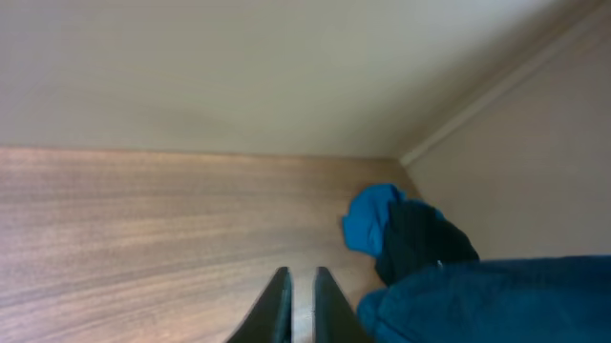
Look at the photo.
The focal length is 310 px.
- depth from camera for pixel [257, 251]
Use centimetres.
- 55.0cm from the camera.
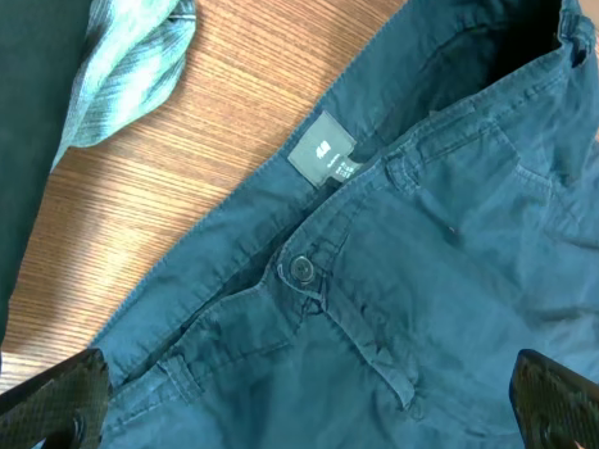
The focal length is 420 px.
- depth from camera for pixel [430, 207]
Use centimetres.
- 25.7cm from the camera.
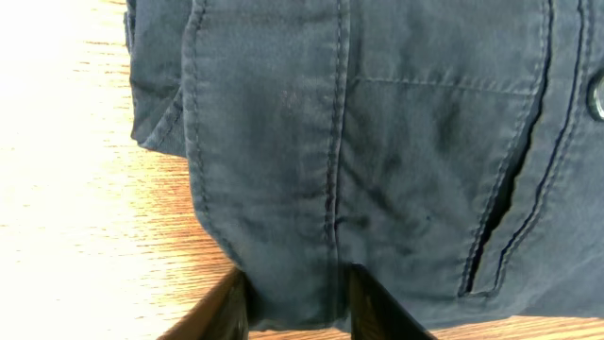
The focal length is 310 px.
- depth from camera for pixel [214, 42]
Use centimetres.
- 7.3cm from the camera.
